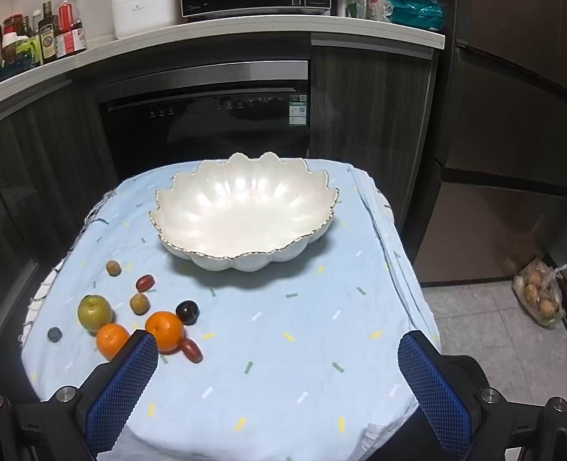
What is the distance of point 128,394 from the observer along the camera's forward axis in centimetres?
7.6

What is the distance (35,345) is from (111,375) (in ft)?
1.23

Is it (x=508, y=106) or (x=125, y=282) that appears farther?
(x=508, y=106)

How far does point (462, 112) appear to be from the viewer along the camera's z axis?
0.57 m

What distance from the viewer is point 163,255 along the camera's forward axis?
0.43m

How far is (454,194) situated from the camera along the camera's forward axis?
27.62 inches

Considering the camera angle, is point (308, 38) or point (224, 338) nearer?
point (224, 338)

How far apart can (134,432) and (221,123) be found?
27.33 inches

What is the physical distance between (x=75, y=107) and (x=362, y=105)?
2.509 feet

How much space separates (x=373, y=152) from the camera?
0.76 metres

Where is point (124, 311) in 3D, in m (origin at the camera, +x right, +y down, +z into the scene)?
(-0.211, 0.105, 0.341)

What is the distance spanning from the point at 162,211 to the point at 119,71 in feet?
1.60

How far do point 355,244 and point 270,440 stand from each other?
30.0 cm

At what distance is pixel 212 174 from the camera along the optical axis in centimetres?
52.8

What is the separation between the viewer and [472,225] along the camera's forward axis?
766 millimetres

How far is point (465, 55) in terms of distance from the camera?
0.50 m

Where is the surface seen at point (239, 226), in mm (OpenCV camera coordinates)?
(-70, -7, 472)

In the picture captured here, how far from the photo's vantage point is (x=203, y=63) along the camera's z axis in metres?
0.61

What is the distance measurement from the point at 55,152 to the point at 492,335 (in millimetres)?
1431

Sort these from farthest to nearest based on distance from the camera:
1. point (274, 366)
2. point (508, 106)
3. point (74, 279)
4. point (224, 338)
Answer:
point (508, 106) > point (74, 279) > point (224, 338) > point (274, 366)

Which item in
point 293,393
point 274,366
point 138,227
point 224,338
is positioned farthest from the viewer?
point 138,227

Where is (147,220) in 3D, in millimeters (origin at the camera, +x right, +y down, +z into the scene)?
(-245, -21, 495)

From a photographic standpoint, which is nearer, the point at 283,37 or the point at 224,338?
the point at 224,338
